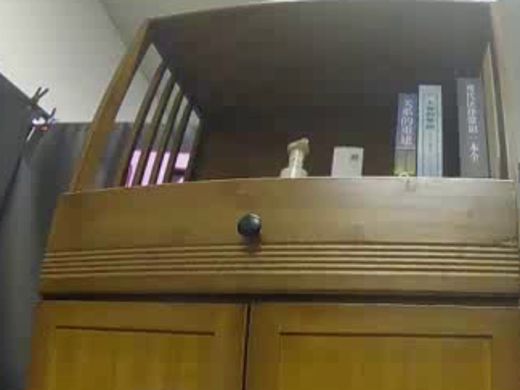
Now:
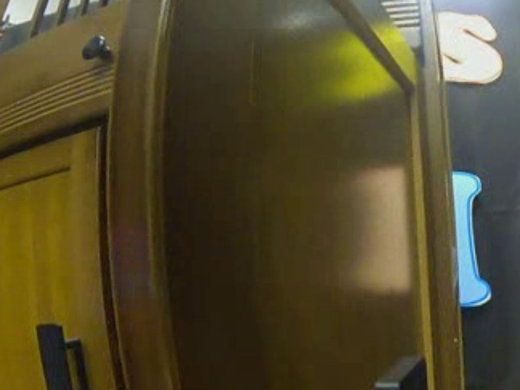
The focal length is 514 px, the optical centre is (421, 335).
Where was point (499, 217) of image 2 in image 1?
out of view
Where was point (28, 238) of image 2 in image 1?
[155, 384]
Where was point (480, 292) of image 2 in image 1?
out of view
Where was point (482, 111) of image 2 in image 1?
hidden
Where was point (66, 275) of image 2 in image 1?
out of view
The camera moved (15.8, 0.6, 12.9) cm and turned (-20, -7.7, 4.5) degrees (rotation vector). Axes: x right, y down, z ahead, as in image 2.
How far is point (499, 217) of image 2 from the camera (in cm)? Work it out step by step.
In image 1: out of view, so can't triangulate
Depth ≈ 100.5 cm
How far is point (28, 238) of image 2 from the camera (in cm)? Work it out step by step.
In image 1: (155, 384)
Lens distortion: too large to triangulate
Depth ≈ 36.5 cm
